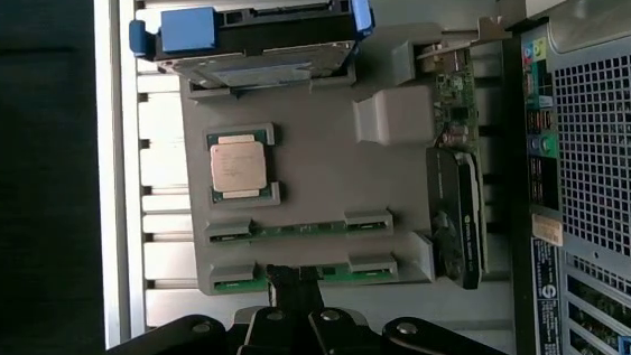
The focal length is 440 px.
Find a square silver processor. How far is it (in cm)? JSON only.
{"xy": [239, 161], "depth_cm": 35.0}
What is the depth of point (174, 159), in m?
0.375
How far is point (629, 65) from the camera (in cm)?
23.4
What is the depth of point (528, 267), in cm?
34.0
